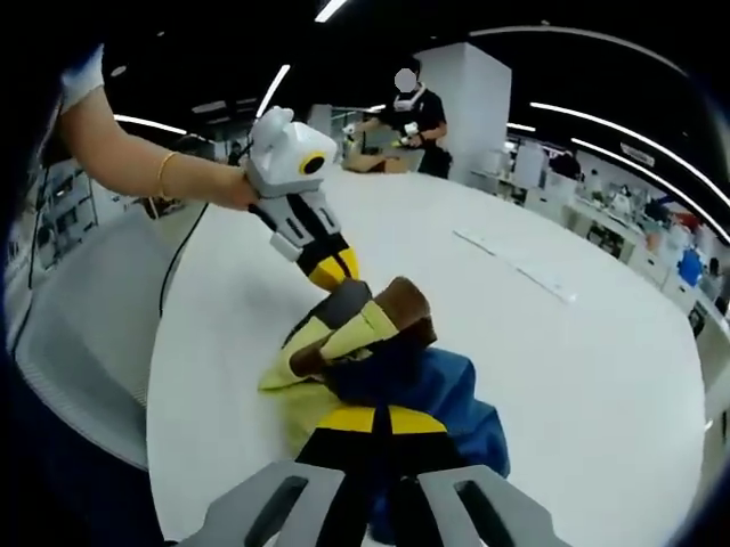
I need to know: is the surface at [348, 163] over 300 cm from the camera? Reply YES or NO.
NO
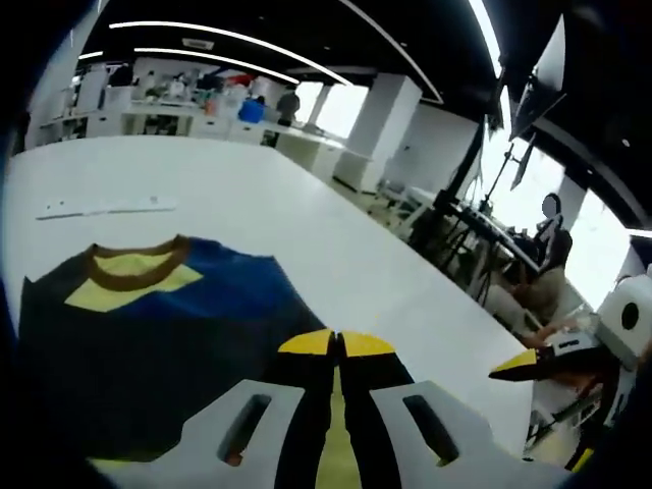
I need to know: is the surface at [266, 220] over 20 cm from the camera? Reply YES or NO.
YES
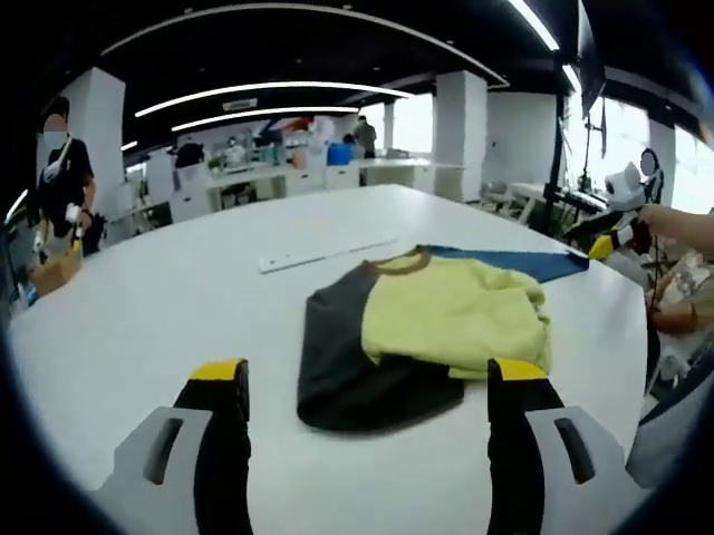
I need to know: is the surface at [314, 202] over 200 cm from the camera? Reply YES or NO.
NO
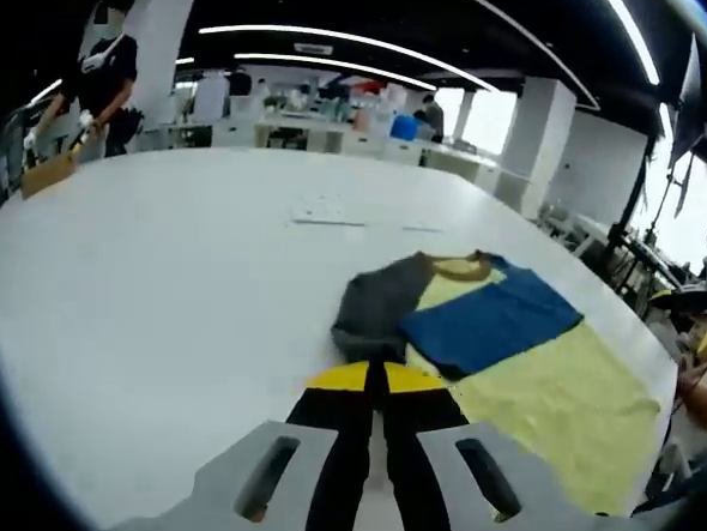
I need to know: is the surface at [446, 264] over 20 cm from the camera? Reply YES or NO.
YES
